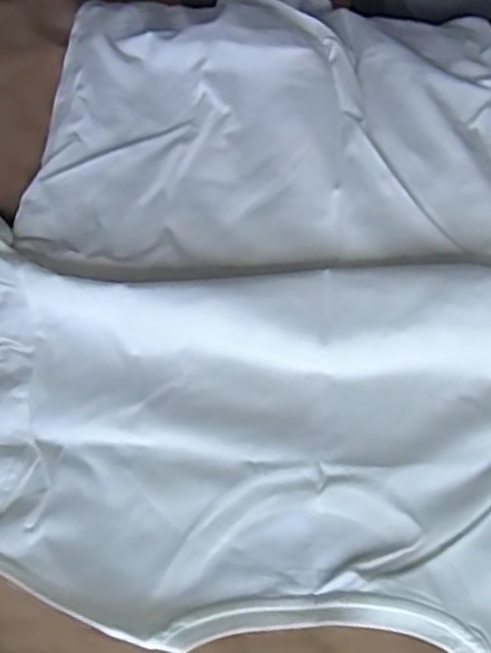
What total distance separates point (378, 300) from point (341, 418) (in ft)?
0.293

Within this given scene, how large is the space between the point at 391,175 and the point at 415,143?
0.042 metres

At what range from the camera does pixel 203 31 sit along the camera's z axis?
0.622 meters

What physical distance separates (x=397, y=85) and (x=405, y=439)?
304 millimetres

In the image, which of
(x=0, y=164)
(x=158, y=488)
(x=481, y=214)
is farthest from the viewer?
(x=0, y=164)

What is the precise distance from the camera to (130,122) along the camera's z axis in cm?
62.8

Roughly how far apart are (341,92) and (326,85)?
1.4 centimetres

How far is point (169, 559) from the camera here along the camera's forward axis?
483 millimetres

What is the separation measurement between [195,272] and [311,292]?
0.305 ft

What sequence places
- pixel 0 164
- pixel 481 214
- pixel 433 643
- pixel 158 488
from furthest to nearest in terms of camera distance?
pixel 0 164 → pixel 481 214 → pixel 158 488 → pixel 433 643

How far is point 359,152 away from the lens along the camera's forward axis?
586 millimetres

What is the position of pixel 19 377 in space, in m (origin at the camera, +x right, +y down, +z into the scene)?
(-0.159, 0.038, 0.538)

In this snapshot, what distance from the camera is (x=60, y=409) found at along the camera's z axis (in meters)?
0.528

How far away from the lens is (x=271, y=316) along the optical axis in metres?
0.519

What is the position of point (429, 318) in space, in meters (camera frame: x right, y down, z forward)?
(0.131, -0.005, 0.508)

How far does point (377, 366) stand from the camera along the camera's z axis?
21.11 inches

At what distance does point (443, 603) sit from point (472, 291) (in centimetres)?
21.5

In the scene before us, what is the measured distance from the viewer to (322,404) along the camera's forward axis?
1.732ft

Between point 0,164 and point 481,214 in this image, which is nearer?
point 481,214

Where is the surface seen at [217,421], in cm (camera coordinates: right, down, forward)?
(-1.9, 6.9, 52.0)

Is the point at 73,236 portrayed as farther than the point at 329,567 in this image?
Yes

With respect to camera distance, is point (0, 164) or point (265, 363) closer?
point (265, 363)

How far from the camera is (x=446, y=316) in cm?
50.6
